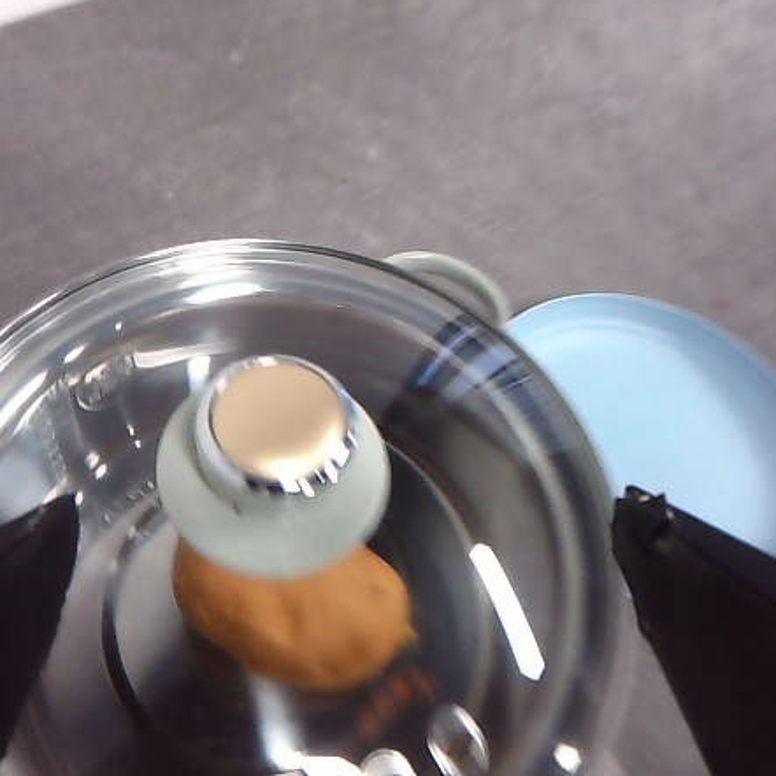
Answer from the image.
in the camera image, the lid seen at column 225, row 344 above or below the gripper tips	above
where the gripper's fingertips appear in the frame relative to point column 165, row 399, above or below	below
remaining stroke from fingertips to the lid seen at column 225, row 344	21.5 cm
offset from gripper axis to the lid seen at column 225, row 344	5.5 cm left; 4.7 cm down
